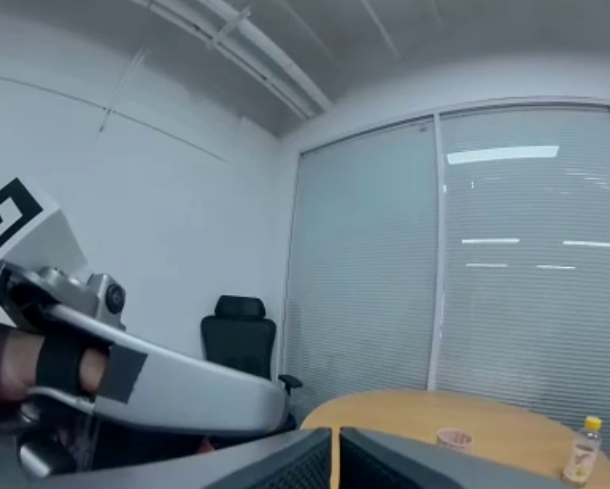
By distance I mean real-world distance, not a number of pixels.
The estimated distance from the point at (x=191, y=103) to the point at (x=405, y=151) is 1.48 m.
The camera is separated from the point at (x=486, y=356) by 0.86 m.
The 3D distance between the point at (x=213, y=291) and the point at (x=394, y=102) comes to 1.79 m.
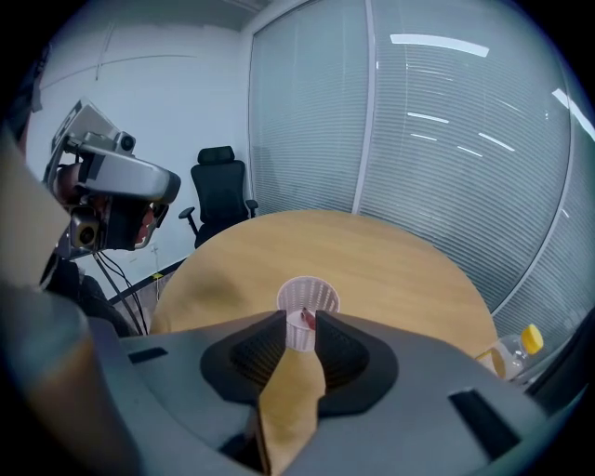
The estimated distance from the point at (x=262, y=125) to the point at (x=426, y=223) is 1.34 m.
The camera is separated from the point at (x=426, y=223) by 0.56 m.
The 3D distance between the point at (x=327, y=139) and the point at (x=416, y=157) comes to 0.49 m.
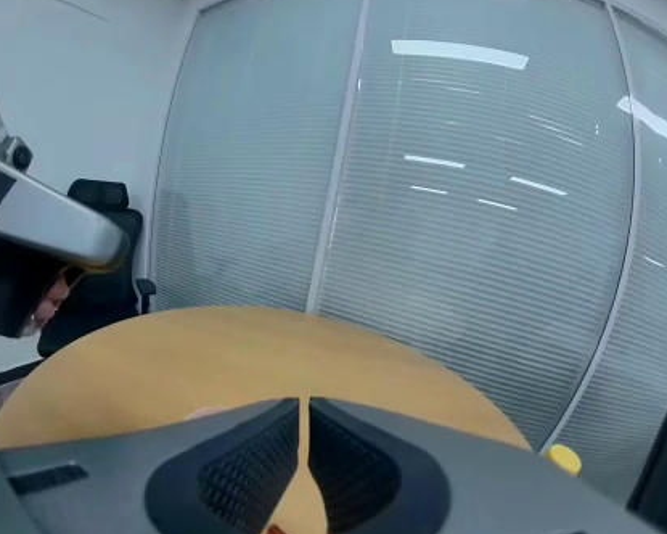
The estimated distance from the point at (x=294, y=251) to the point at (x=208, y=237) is 0.47 m.
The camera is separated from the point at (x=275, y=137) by 0.91 m.
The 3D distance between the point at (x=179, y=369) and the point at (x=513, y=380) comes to 1.02 m.
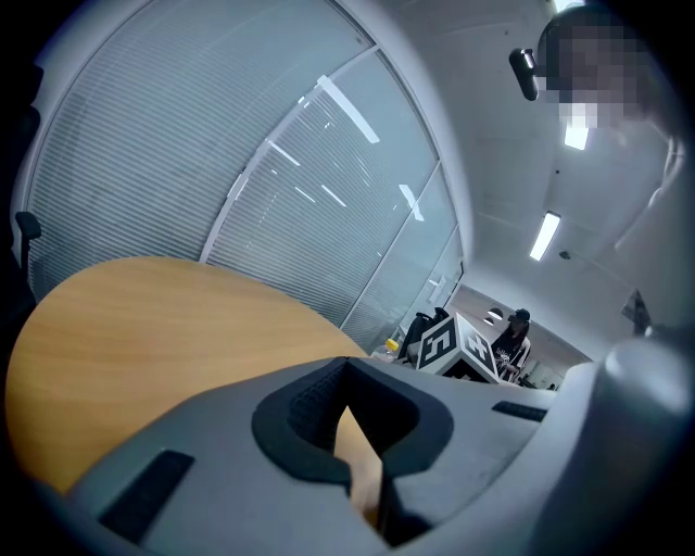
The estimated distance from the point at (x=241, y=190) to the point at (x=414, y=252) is 1.52 m.
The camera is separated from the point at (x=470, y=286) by 3.30 m.
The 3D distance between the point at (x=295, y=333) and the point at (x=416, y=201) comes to 1.38 m.
